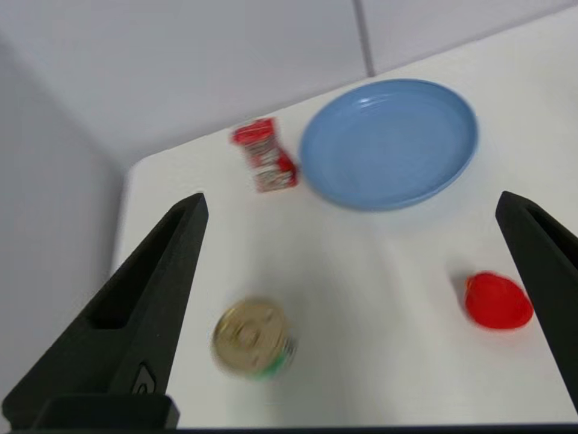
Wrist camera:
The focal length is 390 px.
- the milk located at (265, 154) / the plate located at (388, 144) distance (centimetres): 14.4
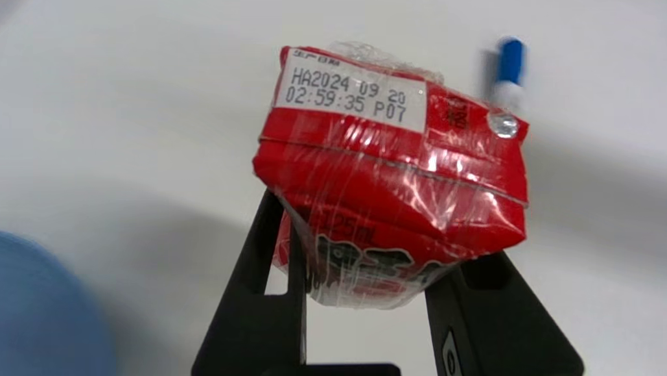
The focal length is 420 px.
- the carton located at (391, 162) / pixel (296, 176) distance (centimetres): 1.6
